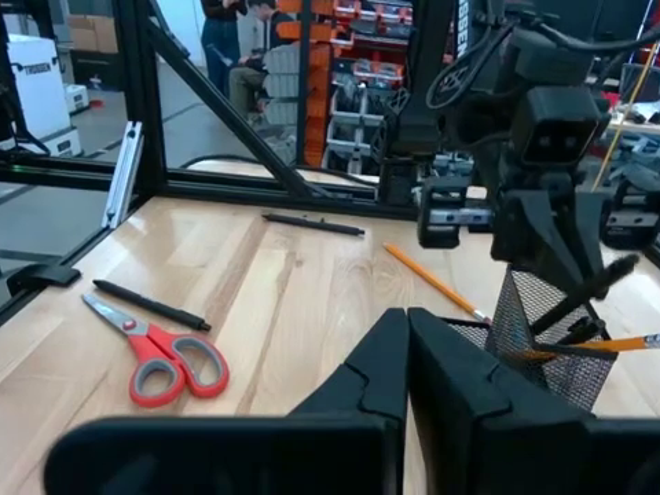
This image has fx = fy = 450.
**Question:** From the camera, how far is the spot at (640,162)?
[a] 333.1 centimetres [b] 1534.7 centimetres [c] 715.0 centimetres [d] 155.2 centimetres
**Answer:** [a] 333.1 centimetres

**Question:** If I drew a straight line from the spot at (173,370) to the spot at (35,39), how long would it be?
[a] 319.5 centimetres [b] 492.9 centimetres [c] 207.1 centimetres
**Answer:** [a] 319.5 centimetres

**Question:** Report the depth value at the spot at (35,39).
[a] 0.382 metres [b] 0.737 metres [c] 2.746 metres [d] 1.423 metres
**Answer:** [c] 2.746 metres

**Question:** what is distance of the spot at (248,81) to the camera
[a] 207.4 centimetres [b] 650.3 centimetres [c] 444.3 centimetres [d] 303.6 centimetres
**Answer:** [d] 303.6 centimetres

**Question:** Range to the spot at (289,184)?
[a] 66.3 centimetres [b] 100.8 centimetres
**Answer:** [a] 66.3 centimetres

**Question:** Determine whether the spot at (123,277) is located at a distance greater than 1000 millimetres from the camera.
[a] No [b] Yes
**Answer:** [a] No

